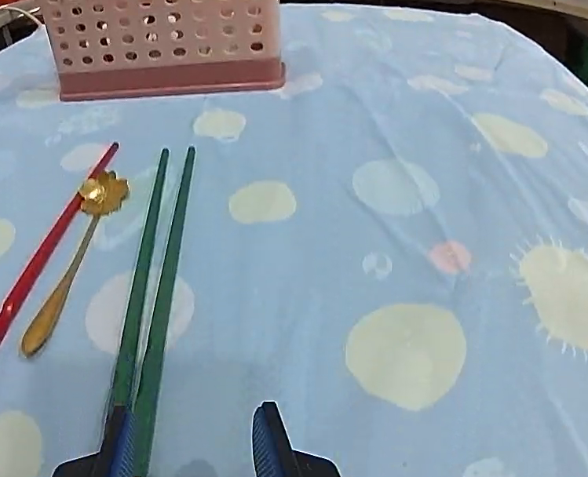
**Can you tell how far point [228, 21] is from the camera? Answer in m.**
It's roughly 0.329m from the lens.

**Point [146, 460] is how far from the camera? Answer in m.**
It's roughly 0.139m from the lens.

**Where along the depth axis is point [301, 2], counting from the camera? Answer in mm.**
About 688mm.

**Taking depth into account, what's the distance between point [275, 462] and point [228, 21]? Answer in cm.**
About 31.5cm.

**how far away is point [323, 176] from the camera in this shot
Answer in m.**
0.261m.

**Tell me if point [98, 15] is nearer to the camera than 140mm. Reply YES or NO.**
NO

